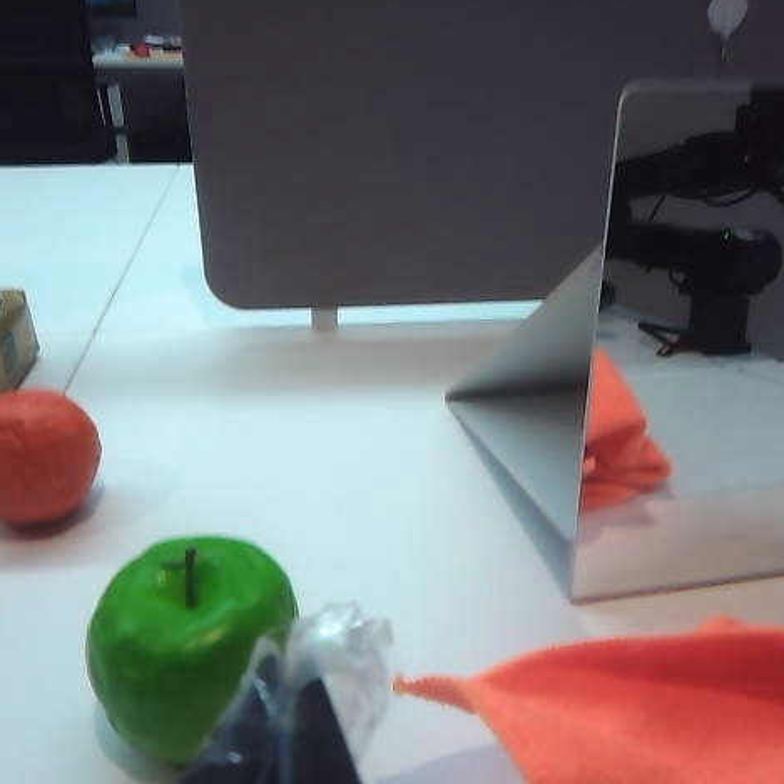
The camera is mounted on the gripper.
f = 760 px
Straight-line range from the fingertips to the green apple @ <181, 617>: 19.2 centimeters.
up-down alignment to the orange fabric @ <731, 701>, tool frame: Down: 14.5 centimeters.
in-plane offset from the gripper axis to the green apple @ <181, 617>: Left: 5.6 centimeters; down: 12.6 centimeters.
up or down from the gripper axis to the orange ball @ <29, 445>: Down.
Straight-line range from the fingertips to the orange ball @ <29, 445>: 33.5 centimeters.
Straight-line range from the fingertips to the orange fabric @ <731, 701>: 23.1 centimeters.
